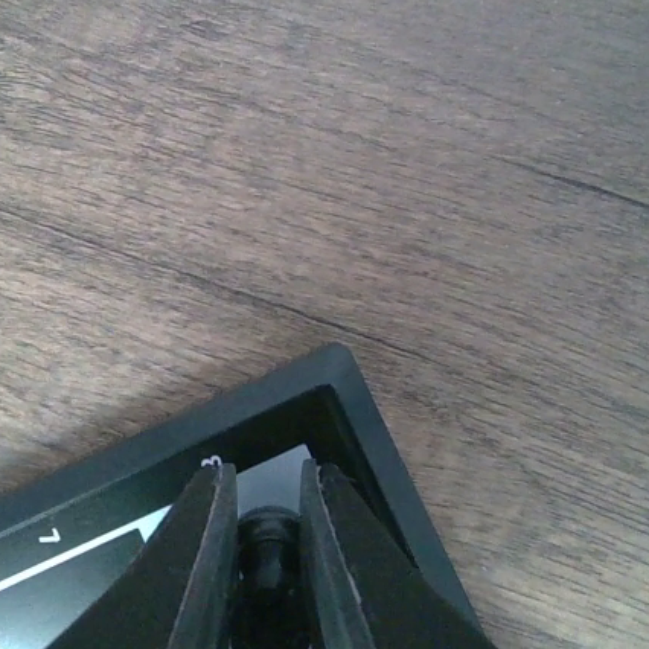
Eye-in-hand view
the board located at (76,488) distance along gripper axis (inches)	0.3
the board located at (76,488) lateral offset from jaws (inches)	left: 1.3
